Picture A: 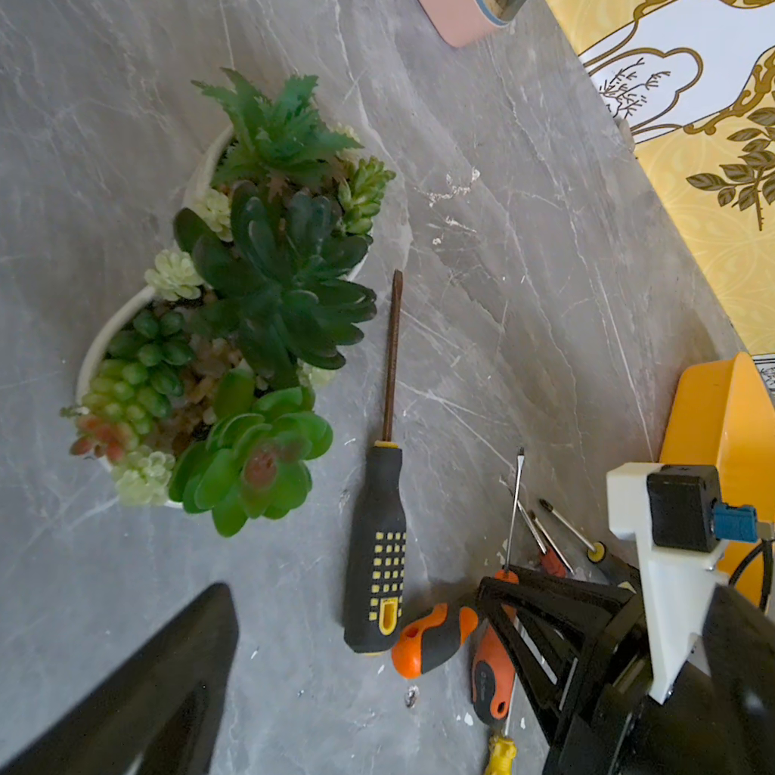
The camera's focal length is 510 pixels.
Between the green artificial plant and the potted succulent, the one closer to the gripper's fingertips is the green artificial plant.
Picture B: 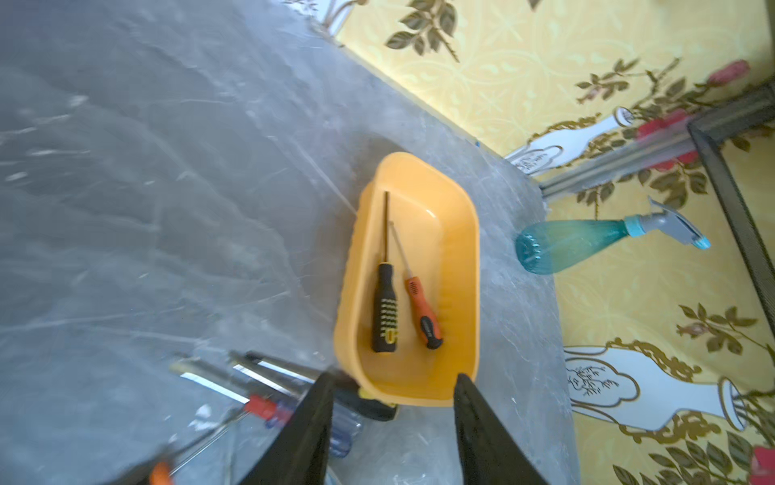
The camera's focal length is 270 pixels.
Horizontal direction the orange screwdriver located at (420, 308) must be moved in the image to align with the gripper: left.
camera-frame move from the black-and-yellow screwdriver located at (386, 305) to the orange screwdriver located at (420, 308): 4.3 cm to the right, 1.3 cm down and 3.8 cm forward
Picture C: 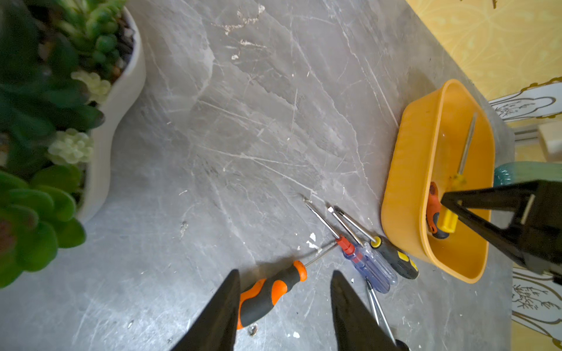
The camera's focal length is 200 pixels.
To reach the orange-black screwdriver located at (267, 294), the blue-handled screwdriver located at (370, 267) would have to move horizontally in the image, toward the left.
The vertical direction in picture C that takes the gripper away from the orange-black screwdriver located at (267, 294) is up.
